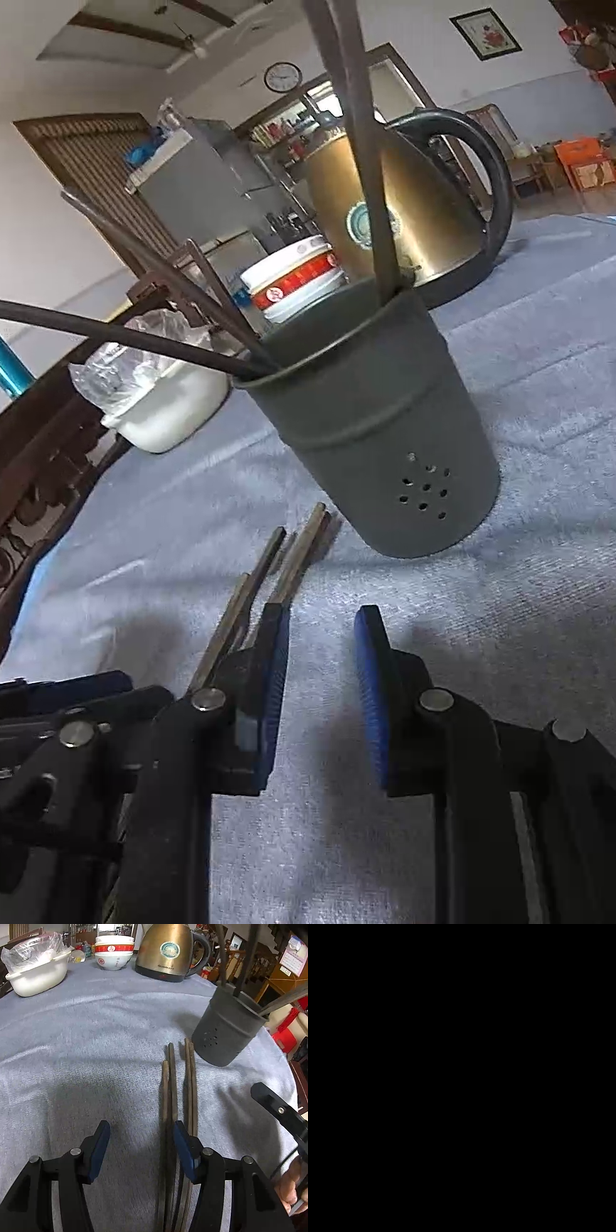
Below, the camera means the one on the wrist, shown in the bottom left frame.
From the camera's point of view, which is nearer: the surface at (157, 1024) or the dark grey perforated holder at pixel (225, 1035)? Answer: I'd say the dark grey perforated holder at pixel (225, 1035).
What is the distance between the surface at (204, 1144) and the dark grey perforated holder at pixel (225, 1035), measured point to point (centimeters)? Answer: The distance is about 13.7 cm.
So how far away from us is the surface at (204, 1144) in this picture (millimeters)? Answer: Close to 143 mm.
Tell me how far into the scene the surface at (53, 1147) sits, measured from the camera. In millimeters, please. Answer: The depth is 104 mm.
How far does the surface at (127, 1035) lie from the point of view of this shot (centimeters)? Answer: I'd estimate 19.9 cm.
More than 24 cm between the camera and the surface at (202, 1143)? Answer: No
